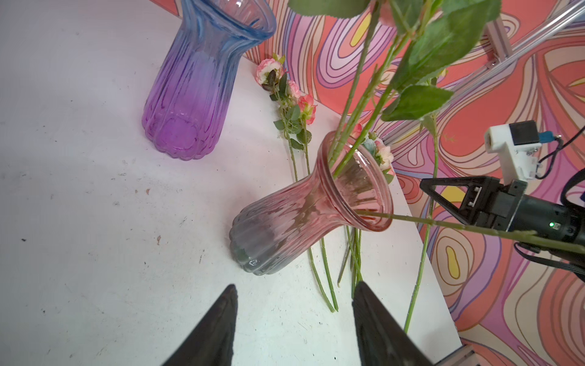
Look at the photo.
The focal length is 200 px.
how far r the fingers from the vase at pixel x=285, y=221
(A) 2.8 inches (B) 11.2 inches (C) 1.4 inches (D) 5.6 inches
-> (D) 5.6 inches
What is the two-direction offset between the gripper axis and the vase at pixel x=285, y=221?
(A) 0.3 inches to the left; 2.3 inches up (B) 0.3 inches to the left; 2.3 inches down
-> (B) 0.3 inches to the left; 2.3 inches down
